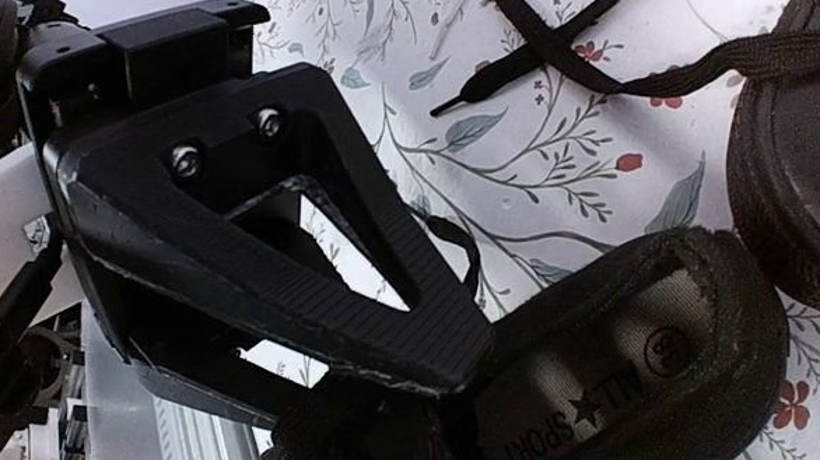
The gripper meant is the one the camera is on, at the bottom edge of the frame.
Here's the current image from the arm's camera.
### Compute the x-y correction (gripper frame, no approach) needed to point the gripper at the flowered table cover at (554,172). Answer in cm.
Right by 6.3 cm, up by 3.1 cm

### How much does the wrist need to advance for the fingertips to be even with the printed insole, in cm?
2.3 cm

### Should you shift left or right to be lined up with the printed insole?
Right

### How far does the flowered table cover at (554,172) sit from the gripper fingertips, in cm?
11.3 cm

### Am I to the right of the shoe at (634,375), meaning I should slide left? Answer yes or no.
No

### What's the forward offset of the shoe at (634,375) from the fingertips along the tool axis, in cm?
1.6 cm

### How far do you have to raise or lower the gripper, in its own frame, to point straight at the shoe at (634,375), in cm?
Up by 0.3 cm

